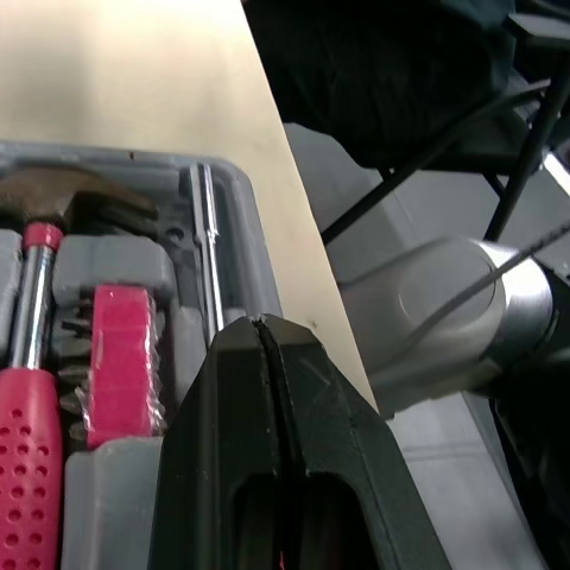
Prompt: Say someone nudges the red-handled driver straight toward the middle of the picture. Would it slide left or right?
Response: right

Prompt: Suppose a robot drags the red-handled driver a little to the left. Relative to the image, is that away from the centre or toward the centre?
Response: away from the centre

